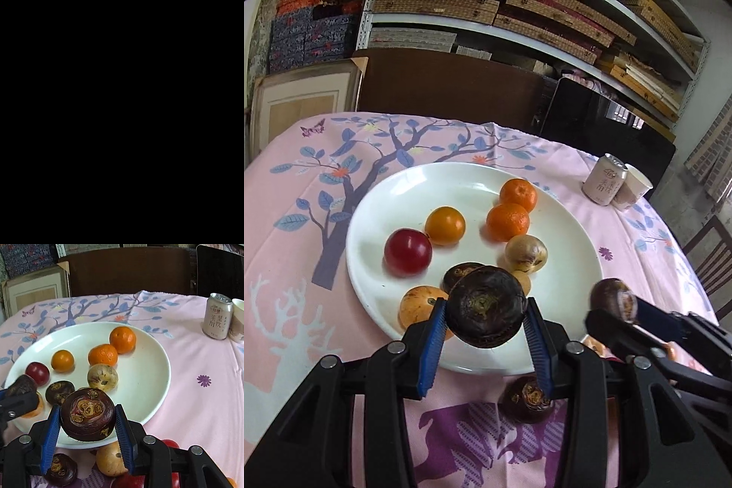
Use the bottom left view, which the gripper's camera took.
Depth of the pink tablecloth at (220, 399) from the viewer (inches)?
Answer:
8.5 inches
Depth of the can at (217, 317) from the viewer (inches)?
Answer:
11.5 inches
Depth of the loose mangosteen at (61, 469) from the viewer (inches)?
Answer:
5.5 inches
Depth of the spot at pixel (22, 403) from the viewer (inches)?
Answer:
4.8 inches
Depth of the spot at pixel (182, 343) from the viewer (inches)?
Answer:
12.5 inches
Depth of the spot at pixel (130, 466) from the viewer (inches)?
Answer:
2.7 inches
